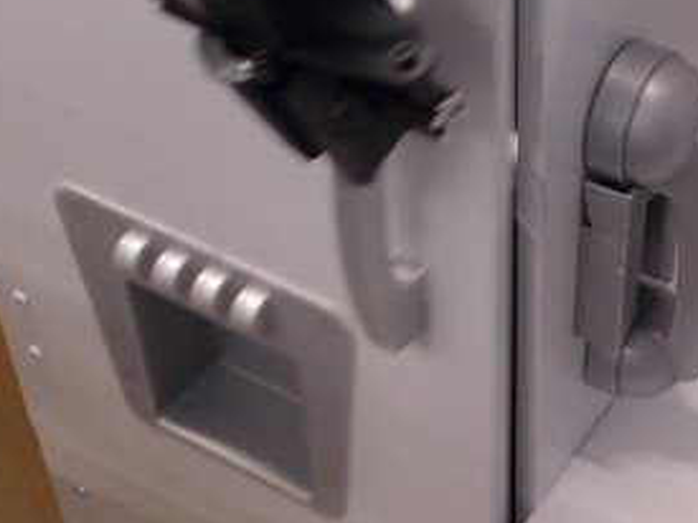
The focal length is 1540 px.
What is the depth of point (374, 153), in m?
0.433
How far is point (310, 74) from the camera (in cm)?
39.3
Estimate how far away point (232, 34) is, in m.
0.386
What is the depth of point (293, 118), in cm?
43.4
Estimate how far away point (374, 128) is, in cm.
42.8
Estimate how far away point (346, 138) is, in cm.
40.4
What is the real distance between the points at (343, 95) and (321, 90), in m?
0.007
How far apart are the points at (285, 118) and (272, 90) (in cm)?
1.2
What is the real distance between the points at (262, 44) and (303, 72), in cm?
1.8
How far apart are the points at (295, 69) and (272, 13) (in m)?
0.036
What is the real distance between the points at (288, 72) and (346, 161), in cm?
3.2
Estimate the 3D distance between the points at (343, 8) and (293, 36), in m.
0.014
